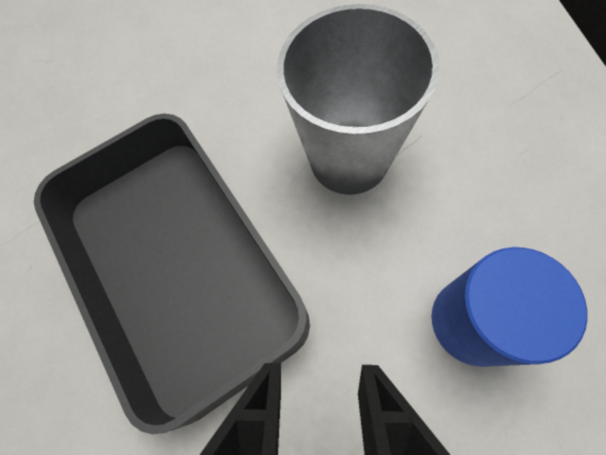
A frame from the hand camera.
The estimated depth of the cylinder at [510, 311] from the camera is 161 mm.
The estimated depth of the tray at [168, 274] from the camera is 239 mm.
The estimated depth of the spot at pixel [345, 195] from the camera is 252 mm.
